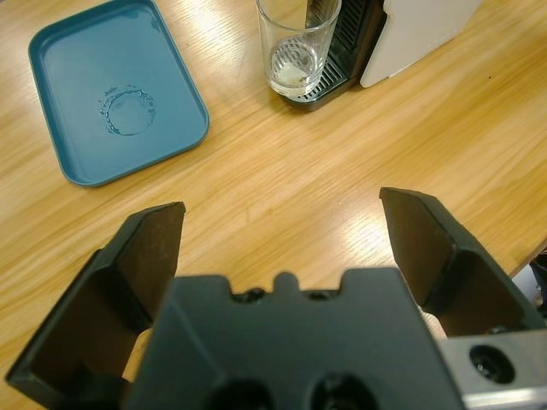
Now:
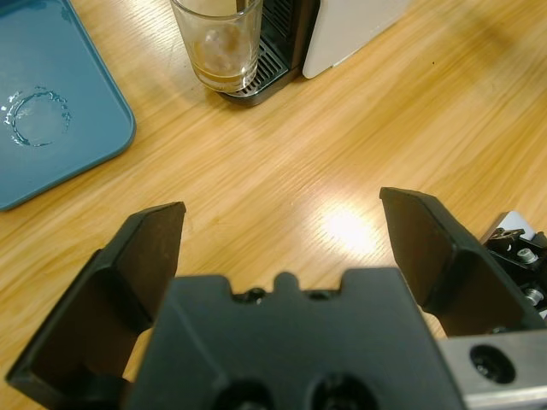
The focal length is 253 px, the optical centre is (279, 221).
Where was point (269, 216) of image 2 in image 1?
[318, 212]
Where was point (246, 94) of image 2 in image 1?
[306, 99]
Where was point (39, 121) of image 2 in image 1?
[129, 115]
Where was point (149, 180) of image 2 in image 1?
[215, 171]
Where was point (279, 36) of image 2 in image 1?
[342, 48]
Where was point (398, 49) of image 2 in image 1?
[455, 63]
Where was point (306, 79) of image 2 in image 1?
[362, 88]
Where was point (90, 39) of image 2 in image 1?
[175, 47]
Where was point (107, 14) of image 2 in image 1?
[189, 25]
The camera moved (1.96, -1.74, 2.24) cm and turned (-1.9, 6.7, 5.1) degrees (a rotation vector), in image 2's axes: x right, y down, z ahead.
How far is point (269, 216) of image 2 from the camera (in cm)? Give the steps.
Same point in image 1: (318, 212)
Lens distortion: small
Corrected for the turn = (318, 212) rotated by (1.9, -6.7, -5.1) degrees = (287, 202)
Shift in x = 287 - 269 = 18 px
Pixels from centre = 287 - 279 = 8 px
Depth = (focal length * move right - pixels from centre * move ahead) / shift = (253 * 1.96 - 8 * 2.24) / 18 = (495.88 - 17.92) / 18 = 477.96 / 18 = 26.6 cm
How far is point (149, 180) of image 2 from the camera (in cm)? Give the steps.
Same point in image 1: (215, 171)
Lens distortion: small
Corrected for the turn = (215, 171) rotated by (1.9, -6.7, -5.1) degrees = (177, 168)
Shift in x = 177 - 149 = 28 px
Pixels from centre = 177 - 279 = -102 px
Depth = (focal length * move right - pixels from centre * move ahead) / shift = (253 * 1.96 - (-102) * 2.24) / 28 = (495.88 - (-228.48)) / 28 = 724.36 / 28 = 25.9 cm
